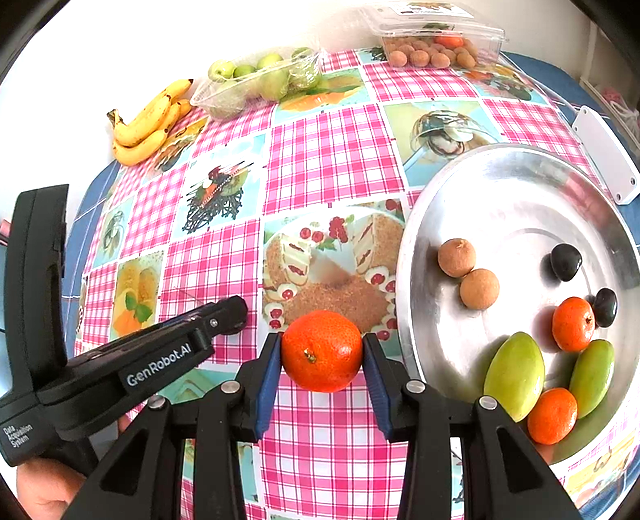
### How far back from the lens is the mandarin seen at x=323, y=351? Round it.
It's about 4 in away.

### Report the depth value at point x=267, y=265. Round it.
About 8 in from the camera.

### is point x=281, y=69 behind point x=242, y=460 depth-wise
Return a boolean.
True

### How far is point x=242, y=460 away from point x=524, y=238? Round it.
About 11 in, straight-line.

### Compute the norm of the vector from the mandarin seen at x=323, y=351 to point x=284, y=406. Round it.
I'd say 3 in.

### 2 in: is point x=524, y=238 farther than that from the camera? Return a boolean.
True

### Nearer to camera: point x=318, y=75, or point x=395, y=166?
Point x=395, y=166, by the look of it.

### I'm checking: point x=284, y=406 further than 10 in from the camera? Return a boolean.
False

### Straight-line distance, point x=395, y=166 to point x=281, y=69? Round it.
I'd say 7 in.

